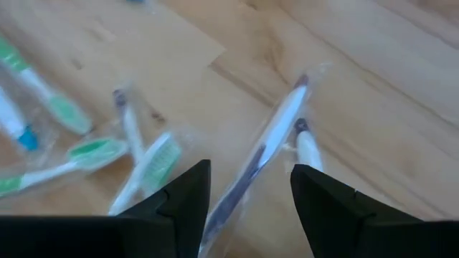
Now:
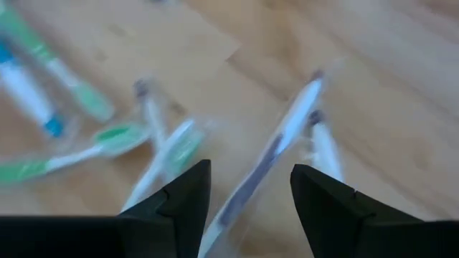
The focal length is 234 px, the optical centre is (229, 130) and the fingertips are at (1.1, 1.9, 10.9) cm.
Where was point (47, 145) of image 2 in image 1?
[21, 160]
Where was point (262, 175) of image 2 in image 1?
[245, 189]
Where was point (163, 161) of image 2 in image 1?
[141, 175]
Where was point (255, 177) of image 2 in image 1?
[238, 190]
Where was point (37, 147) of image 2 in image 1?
[10, 162]
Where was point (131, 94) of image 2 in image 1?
[110, 104]
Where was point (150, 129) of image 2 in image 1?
[129, 141]
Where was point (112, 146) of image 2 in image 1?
[89, 161]
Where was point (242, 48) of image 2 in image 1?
[226, 52]
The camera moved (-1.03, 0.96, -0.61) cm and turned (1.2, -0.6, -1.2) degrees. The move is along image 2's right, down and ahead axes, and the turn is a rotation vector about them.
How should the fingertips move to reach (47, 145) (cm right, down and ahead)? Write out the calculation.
Same point in image 1: (21, 160)
Lens distortion: small
Without the rotation = (21, 160) rotated by (-1.2, 0.6, 1.2) degrees = (24, 160)
Shift in x = 24 − 47 = -23 px
Pixels from centre = 24 − 229 = -205 px
Depth = (focal length × move right − pixels from centre × move ahead) ÷ shift = (234 × (-1.03) − (-205) × (-0.61)) ÷ (-23) = (-241.02 − 125.05) ÷ (-23) = -366.07 ÷ (-23) = 15.9 cm
Right of the camera = (x − centre x) × depth ÷ focal length = (47 − 229) × 15.9 ÷ 234 = -12.4 cm
Down from the camera = (y − centre y) × depth ÷ focal length = (145 − 130) × 15.9 ÷ 234 = 1.0 cm
Offset = (right, down, depth) − fingertips = (-12.4, 1.0, 15.9) − (1.1, 1.9, 10.9) = (-13.5, -0.9, 5.0) cm
If I closed now, would that point be between the fingertips? no
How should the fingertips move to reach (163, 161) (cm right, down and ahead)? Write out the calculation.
Same point in image 1: (141, 175)
Lens distortion: small
Without the rotation = (141, 175) rotated by (-1.2, 0.6, 1.2) degrees = (142, 178)
Shift in x = 142 − 163 = -21 px
Pixels from centre = 142 − 229 = -87 px
Depth = (focal length × move right − pixels from centre × move ahead) ÷ shift = (234 × (-1.03) − (-87) × (-0.61)) ÷ (-21) = (-241.02 − 53.07) ÷ (-21) = -294.09 ÷ (-21) = 14.0 cm
Right of the camera = (x − centre x) × depth ÷ focal length = (163 − 229) × 14.0 ÷ 234 = -3.9 cm
Down from the camera = (y − centre y) × depth ÷ focal length = (161 − 130) × 14.0 ÷ 234 = 1.9 cm
Offset = (right, down, depth) − fingertips = (-3.9, 1.9, 14.0) − (1.1, 1.9, 10.9) = (-5.0, 0.0, 3.1) cm
If I closed now, would that point be between the fingertips? no
